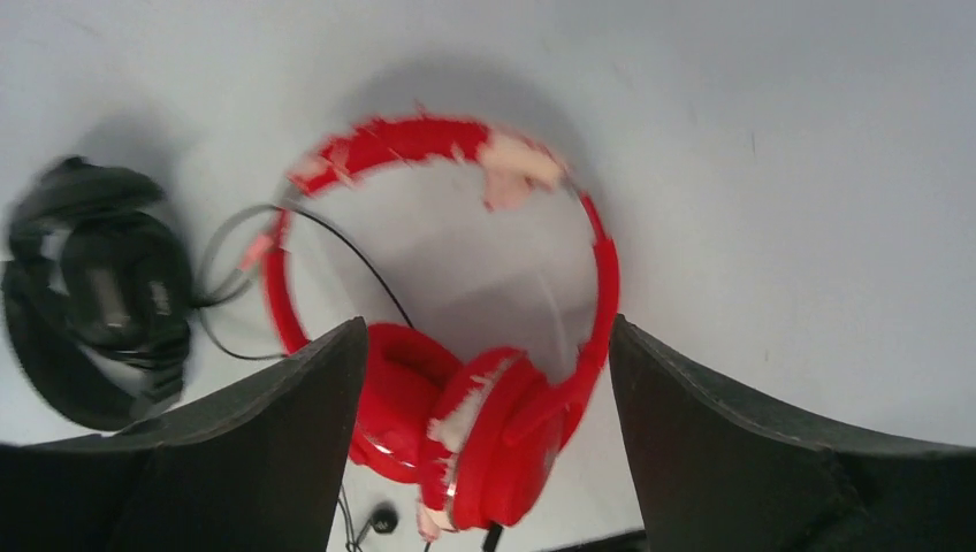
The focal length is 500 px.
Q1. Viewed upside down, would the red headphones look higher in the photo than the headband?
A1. yes

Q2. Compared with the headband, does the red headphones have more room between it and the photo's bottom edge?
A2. no

